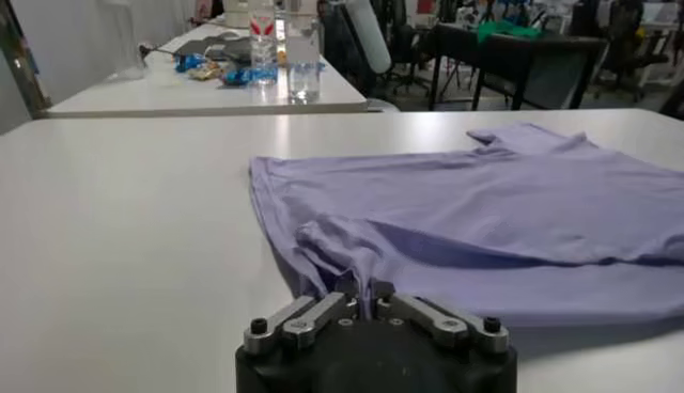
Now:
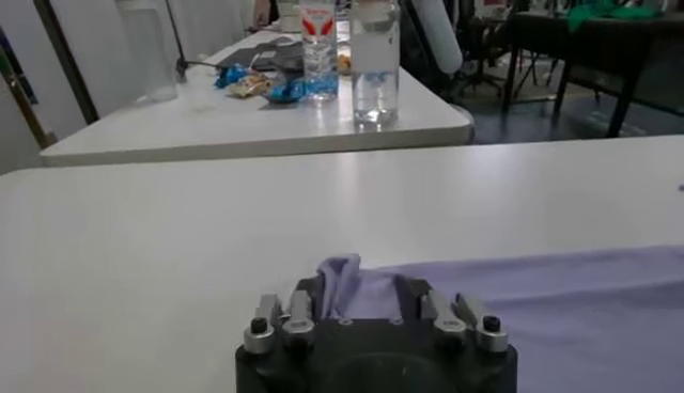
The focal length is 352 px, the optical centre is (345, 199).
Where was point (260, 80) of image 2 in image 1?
[215, 67]
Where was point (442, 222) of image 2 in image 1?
[334, 147]
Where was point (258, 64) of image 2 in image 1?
[212, 55]
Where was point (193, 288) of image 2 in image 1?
[192, 173]
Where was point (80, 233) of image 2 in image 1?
[108, 152]
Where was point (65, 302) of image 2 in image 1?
[117, 179]
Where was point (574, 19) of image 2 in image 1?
[481, 33]
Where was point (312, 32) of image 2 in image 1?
[257, 32]
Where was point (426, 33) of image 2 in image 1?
[359, 36]
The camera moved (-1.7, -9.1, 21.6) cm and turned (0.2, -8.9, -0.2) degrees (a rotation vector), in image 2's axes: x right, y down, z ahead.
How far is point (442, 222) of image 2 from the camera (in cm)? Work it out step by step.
Match in image 1: (334, 147)
Lens distortion: small
Corrected for the turn = (334, 147) rotated by (-0.2, 8.9, 0.2) degrees = (389, 148)
Shift in y = 148 - 222 = -74 px
Pixels from centre = 148 - 199 = -51 px
Depth = (focal length · move down - pixels from centre · move ahead) / shift = (352 · (-9.1) - (-51) · 21.6) / (-74) = (-3203.2 - (-1101.6)) / (-74) = -2101.6 / (-74) = 28.4 cm
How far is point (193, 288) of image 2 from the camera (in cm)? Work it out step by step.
Match in image 1: (192, 173)
Lens distortion: small
Corrected for the turn = (192, 173) rotated by (-0.2, 8.9, 0.2) degrees = (253, 175)
Shift in y = 175 - 288 = -113 px
Pixels from centre = 175 - 199 = -24 px
Depth = (focal length · move down - pixels from centre · move ahead) / shift = (352 · (-9.1) - (-24) · 21.6) / (-113) = (-3203.2 - (-518.4)) / (-113) = -2684.8 / (-113) = 23.8 cm
